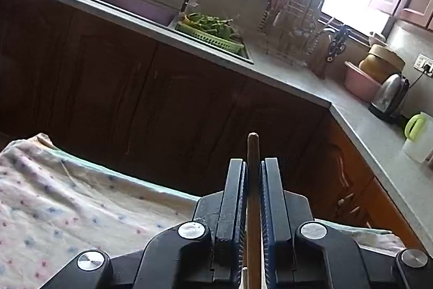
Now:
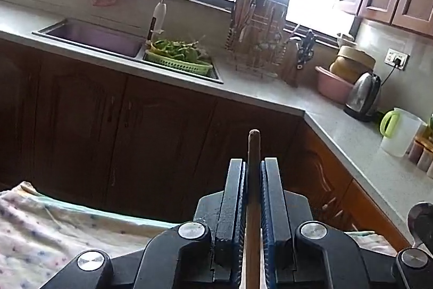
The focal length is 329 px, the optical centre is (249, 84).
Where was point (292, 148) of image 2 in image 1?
[314, 139]
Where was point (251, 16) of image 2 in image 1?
[288, 2]
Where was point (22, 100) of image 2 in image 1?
[46, 56]
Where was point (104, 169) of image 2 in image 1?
[120, 136]
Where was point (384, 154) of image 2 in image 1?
[405, 157]
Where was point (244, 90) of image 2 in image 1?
[274, 74]
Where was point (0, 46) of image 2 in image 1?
out of view
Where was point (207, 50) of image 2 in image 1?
[239, 30]
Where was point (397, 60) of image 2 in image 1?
[426, 67]
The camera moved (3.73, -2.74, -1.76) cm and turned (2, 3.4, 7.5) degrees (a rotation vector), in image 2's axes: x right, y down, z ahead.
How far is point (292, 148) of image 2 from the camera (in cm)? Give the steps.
Same point in image 1: (314, 139)
Lens distortion: small
With the camera's turn undone = (314, 139) rotated by (-2, -3.4, -7.5) degrees = (302, 143)
Parallax in x = 302 - 292 = 10 px
Pixels from centre = 302 - 249 = 53 px
Depth = (focal length * move right - pixels from centre * move ahead) / parallax = (329 * 3.73 - 53 * (-1.76)) / 10 = (1227.17 - (-93.28)) / 10 = 1320.45 / 10 = 132.0 cm
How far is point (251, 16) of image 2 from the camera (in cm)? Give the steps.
Same point in image 1: (288, 2)
Lens distortion: small
With the camera's turn undone = (288, 2) rotated by (-2, -3.4, -7.5) degrees = (258, 11)
Parallax in x = 258 - 251 = 7 px, too small to triangulate
Estimated depth ~ 156.8 cm
